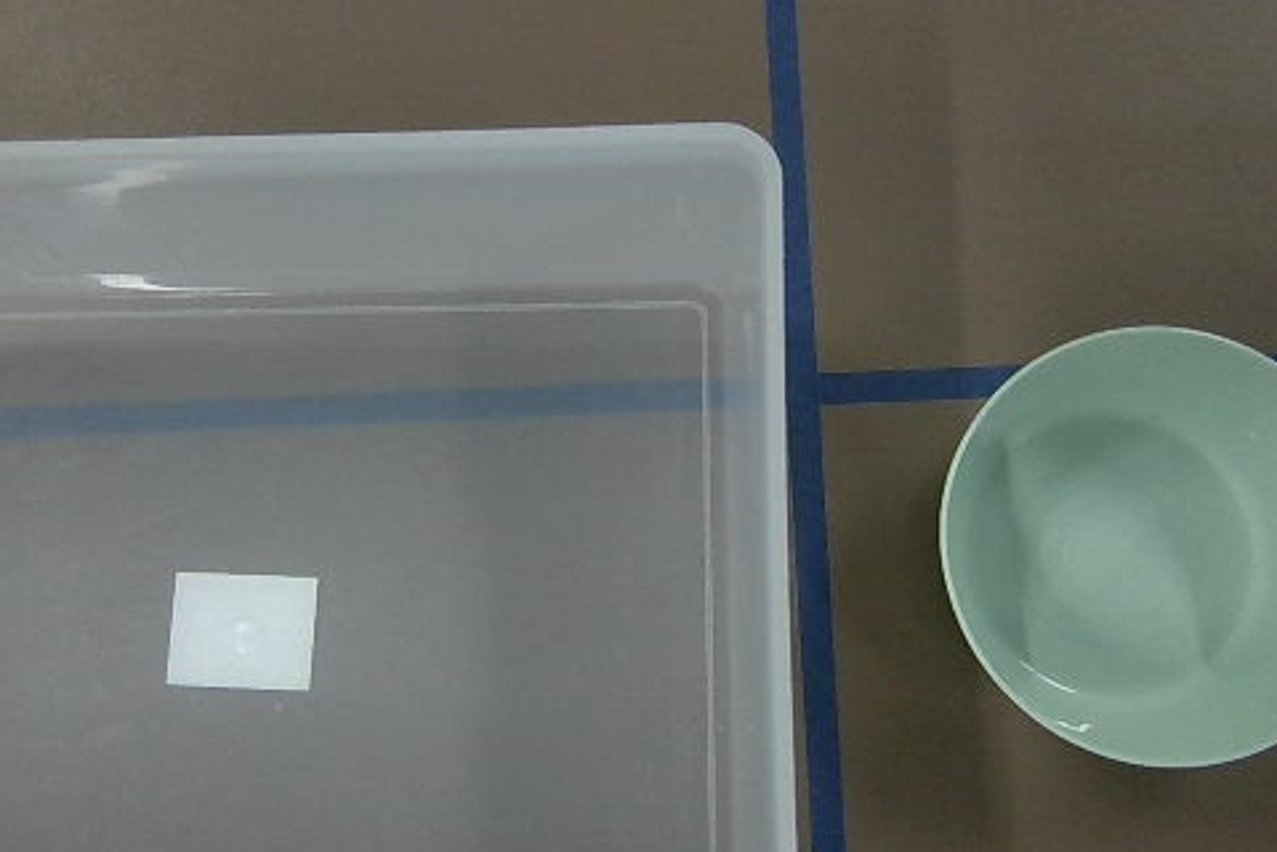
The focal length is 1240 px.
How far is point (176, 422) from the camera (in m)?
0.391
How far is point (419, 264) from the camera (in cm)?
37.7
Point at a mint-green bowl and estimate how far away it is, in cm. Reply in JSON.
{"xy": [1169, 552], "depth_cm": 37.6}
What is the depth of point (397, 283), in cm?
39.0
